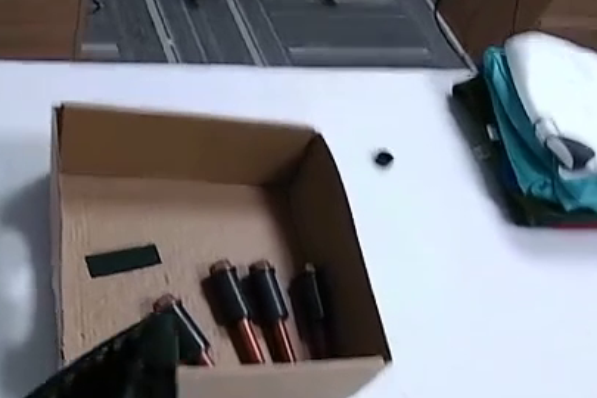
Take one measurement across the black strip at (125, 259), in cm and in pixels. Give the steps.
Real size ≈ 5.1 cm
Edges: (87, 267), (158, 254)
Apparent size = √((158 - 87)² + (267 - 254)²) = 72 px
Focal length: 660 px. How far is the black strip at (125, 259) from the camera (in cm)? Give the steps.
Distance = focal length · real size / apparent size = 660 · 5.1 / 72 = 46.7 cm
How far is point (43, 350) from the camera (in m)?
0.42
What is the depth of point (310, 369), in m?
0.38
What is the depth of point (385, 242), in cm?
55.2
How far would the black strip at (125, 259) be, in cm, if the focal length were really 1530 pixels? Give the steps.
Distance = focal length · real size / apparent size = 1530 · 5.1 / 72 = 108.4 cm
